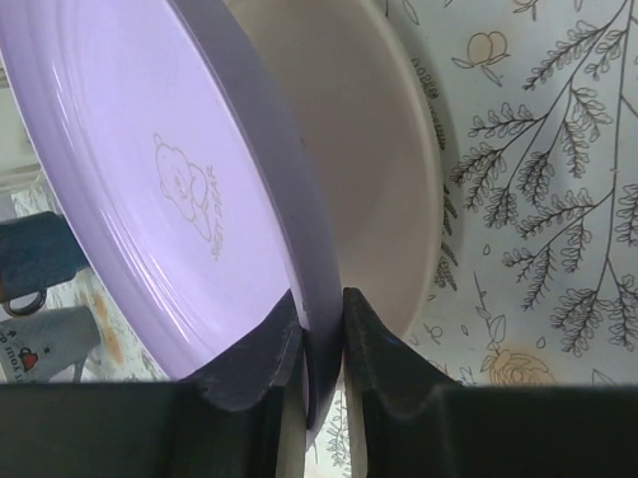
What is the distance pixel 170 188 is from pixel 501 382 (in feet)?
0.489

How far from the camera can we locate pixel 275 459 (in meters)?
0.061

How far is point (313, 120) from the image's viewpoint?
215 millimetres

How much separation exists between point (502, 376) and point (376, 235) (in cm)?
7.3

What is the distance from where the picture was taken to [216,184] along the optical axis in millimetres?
172

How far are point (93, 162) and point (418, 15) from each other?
0.528 ft

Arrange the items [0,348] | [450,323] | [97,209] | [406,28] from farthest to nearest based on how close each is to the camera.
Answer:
1. [0,348]
2. [97,209]
3. [450,323]
4. [406,28]

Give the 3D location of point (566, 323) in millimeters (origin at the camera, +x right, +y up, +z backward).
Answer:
(83, -28, -164)

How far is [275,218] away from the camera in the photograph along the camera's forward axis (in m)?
0.096

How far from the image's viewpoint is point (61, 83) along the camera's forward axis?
8.48 inches

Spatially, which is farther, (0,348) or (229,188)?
(0,348)

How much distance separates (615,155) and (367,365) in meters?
0.104

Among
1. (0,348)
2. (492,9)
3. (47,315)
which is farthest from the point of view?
(47,315)

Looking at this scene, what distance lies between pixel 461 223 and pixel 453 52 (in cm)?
5.9

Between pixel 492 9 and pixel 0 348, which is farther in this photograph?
pixel 0 348

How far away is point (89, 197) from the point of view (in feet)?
0.808

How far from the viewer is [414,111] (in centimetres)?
17.3

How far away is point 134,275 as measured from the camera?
9.82 inches

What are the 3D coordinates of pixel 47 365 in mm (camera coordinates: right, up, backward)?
(-247, -115, -458)

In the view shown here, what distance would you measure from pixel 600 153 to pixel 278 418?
127mm

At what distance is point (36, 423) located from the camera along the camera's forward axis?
3.2cm

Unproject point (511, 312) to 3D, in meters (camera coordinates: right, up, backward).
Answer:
(0.069, -0.026, -0.177)

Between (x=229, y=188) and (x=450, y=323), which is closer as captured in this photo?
(x=229, y=188)
